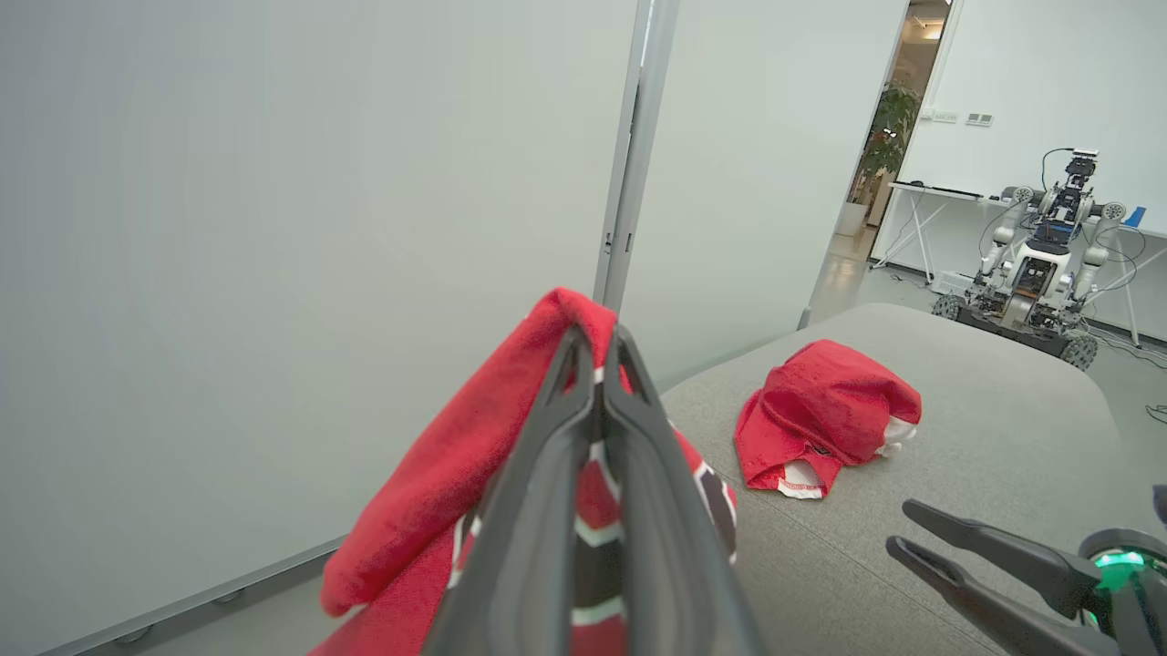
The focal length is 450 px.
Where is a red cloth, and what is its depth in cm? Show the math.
Location: (821, 411)
Opposite edges: (744, 474), (884, 367)
Apparent span = sqrt((884 - 744)^2 + (474 - 367)^2) = 176 px
Physical span ≈ 18.2 cm
Depth = focal length * physical span / apparent span = 450 * 18.2 / 176 = 46.5 cm
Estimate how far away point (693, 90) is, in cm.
75.5
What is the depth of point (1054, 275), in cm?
187.7
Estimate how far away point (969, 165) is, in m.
3.167
